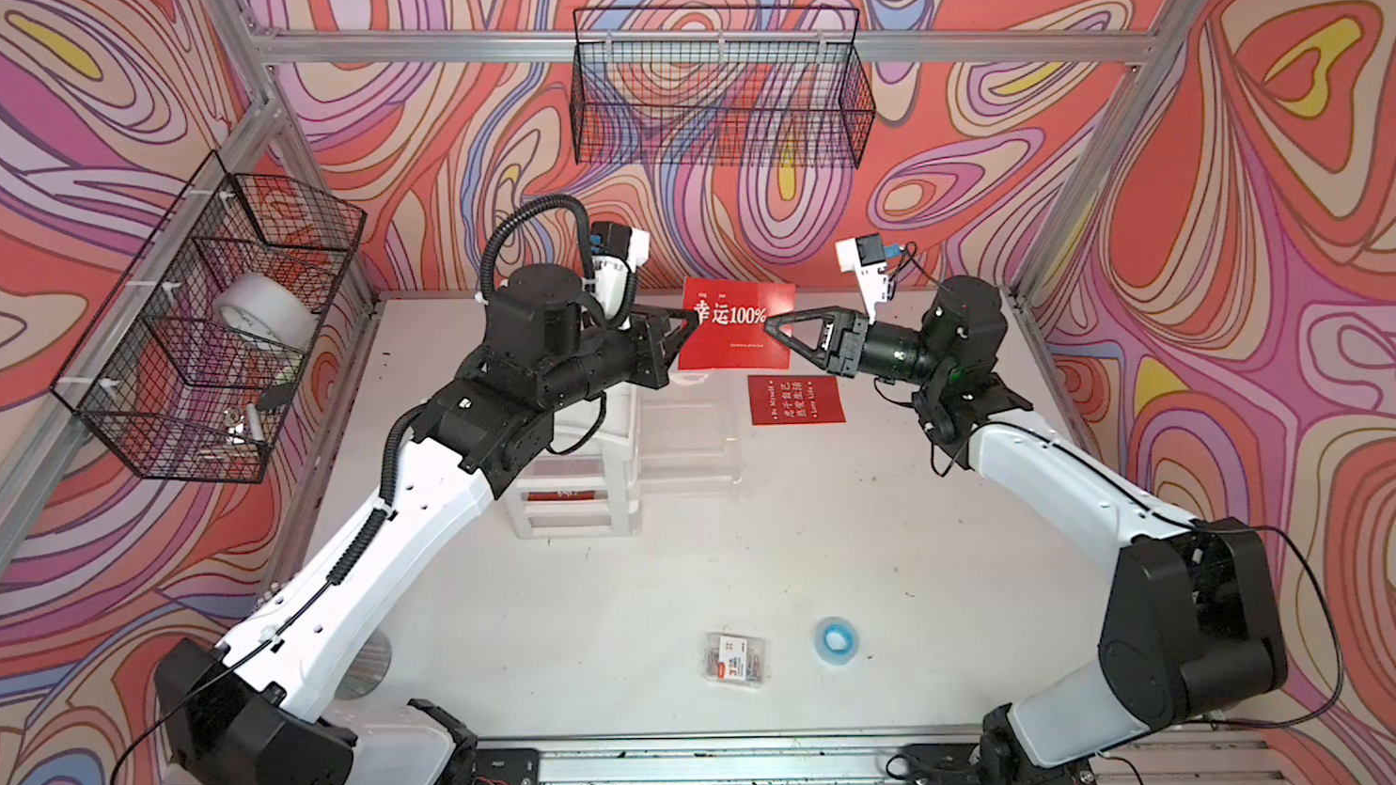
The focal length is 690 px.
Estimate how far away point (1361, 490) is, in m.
0.660
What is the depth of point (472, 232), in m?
1.170
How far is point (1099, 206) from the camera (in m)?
1.065
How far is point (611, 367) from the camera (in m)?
0.592
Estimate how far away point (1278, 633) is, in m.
0.455
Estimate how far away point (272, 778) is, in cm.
38.4
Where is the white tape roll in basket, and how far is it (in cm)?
(248, 302), 76.7 cm
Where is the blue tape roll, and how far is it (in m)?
(838, 639), 0.846 m
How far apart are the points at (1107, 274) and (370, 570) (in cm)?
107.3
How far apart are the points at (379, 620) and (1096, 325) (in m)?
1.088
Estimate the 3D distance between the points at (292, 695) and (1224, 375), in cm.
98.9
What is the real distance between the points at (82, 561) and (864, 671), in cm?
84.3
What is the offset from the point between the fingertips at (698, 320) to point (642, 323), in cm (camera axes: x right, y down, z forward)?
-5.3, 0.9, -9.7
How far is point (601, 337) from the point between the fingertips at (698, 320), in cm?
12.7
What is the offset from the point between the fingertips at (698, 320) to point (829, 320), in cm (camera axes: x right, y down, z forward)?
13.5, -0.1, 2.0
